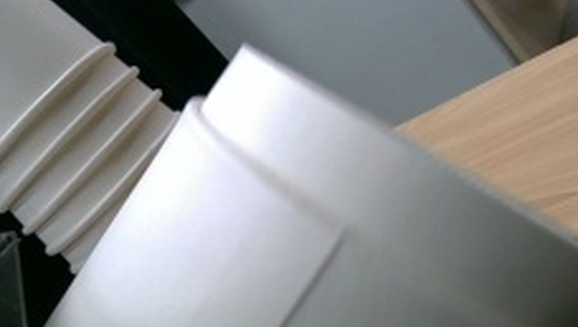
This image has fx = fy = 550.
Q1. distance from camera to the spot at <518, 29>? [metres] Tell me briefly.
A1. The spot at <518, 29> sits 1.613 metres from the camera.

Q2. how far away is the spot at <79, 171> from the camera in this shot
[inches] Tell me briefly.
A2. The spot at <79, 171> sits 8.1 inches from the camera.

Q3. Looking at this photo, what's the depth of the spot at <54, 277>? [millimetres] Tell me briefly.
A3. From the viewpoint of this photo, the spot at <54, 277> is 1330 millimetres away.

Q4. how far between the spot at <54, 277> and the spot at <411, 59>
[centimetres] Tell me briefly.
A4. The real-world distance between the spot at <54, 277> and the spot at <411, 59> is approximately 117.1 centimetres.

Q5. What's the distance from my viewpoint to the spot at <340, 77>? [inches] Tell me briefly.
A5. Along the camera's viewing axis, the spot at <340, 77> is 71.5 inches out.

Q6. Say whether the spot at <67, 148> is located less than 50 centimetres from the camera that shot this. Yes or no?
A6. Yes

